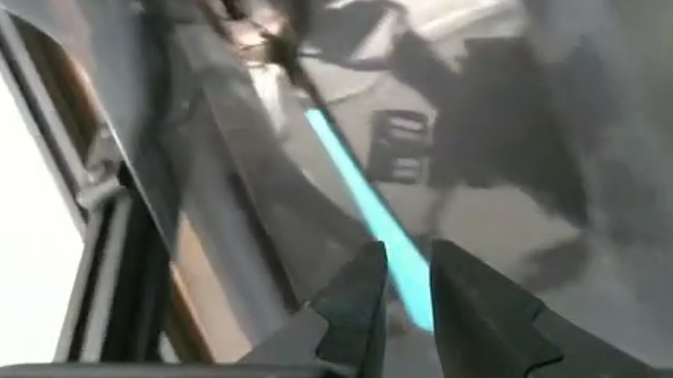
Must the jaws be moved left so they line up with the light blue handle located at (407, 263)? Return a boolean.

False

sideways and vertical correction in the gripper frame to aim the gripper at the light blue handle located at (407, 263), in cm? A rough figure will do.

Right: 1 cm and down: 5 cm.

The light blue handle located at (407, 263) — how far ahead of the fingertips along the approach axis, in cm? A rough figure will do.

9 cm.

